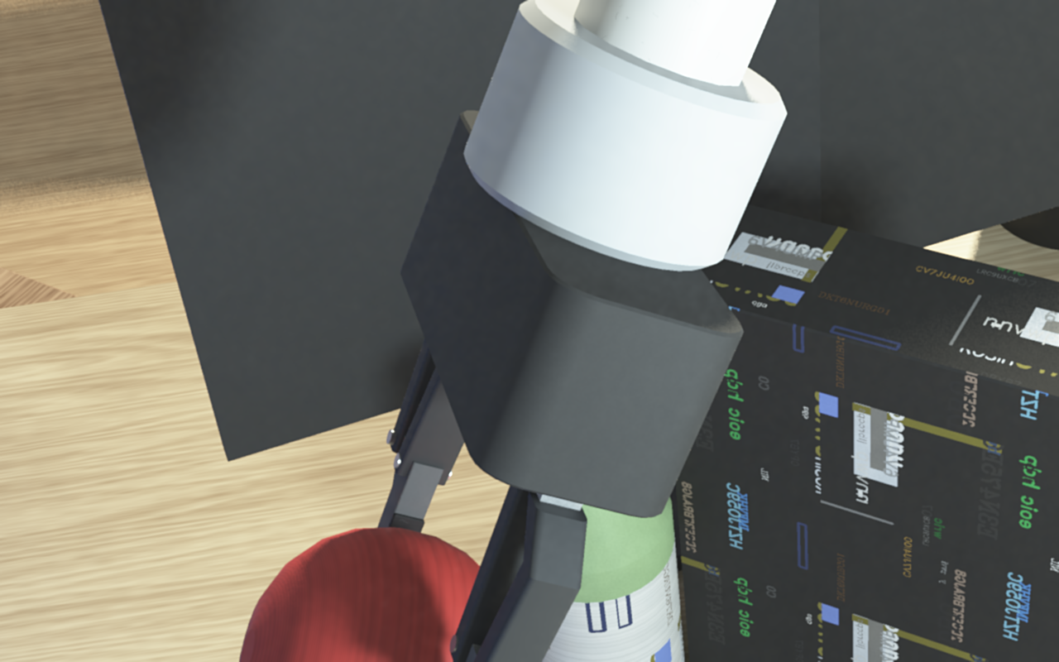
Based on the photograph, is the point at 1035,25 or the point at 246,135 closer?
the point at 246,135

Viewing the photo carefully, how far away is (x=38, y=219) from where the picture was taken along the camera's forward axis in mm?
2711

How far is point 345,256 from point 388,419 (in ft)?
0.61

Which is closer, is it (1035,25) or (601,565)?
(601,565)

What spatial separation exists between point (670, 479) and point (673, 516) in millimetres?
459

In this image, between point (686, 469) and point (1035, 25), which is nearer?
point (686, 469)

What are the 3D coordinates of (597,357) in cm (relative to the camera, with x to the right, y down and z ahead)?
(1.5, 0.6, 44.8)

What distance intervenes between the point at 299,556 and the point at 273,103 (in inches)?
11.26

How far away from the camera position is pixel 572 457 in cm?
45.7

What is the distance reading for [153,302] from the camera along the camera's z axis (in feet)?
3.62

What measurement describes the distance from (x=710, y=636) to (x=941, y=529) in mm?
145

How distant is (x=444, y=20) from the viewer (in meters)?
0.79

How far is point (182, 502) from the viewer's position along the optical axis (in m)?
0.98

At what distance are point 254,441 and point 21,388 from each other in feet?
0.75

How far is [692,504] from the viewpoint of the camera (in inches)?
30.83

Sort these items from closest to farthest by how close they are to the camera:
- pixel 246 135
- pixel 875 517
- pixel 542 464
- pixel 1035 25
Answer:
pixel 542 464 → pixel 875 517 → pixel 246 135 → pixel 1035 25

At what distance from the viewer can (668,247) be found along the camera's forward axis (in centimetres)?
47.5

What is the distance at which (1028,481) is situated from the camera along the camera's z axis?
2.240 feet

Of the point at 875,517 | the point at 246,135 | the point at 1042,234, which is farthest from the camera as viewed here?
the point at 1042,234

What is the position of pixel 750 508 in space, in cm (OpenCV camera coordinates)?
(8.5, 6.9, 76.7)

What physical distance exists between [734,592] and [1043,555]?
5.72 inches

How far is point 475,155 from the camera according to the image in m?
0.49

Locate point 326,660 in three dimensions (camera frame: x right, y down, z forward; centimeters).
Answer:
(-5.2, 8.5, 51.2)
